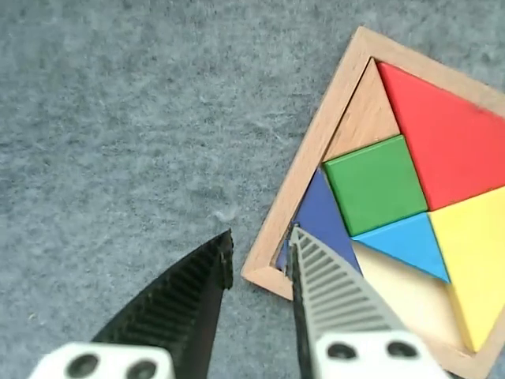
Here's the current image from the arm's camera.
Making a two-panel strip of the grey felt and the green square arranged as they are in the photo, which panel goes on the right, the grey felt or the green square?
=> The green square
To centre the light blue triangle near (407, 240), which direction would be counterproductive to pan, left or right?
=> Left
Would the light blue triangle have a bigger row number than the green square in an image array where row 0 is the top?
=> Yes
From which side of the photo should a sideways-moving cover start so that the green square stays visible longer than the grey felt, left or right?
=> Left
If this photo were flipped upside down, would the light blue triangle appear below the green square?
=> No
